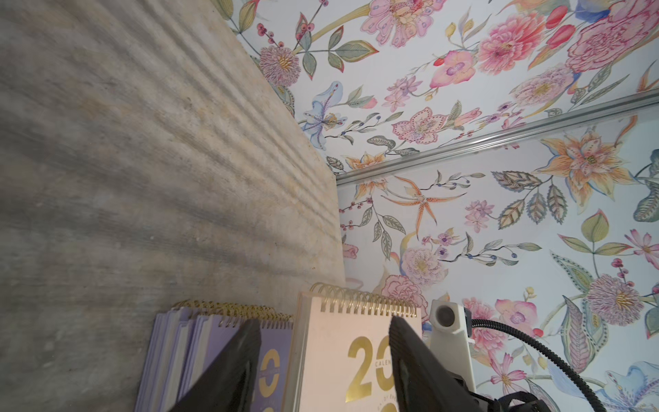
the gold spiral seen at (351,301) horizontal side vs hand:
right
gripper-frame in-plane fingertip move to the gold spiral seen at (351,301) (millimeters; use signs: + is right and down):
19, 56
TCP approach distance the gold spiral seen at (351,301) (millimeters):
63
